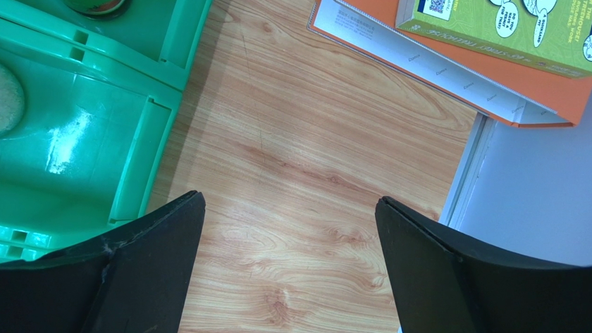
camera-to-point at column 497, row 204 distance: 38.5cm
nearest to cam (the point at column 230, row 91|the point at column 445, row 204): The point at column 230, row 91
sensor-to-point at column 213, row 311 distance: 29.5cm
lens-to-point at column 442, row 296 distance: 8.4cm
the point at column 230, row 91 to the point at column 360, row 191 dist: 16.7cm
the point at column 360, row 191 depth: 32.5cm
estimated depth of the point at column 158, row 154: 23.4cm
